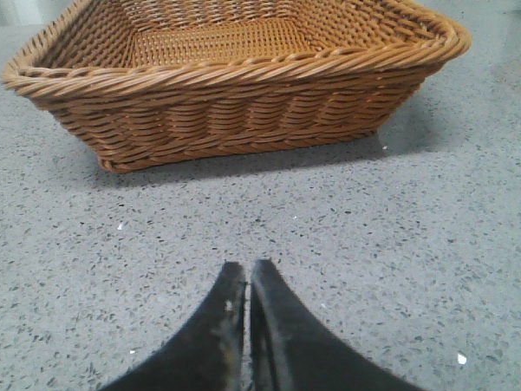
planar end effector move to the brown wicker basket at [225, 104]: 7 mm to the left and 37 mm up
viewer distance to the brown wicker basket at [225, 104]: 217 mm
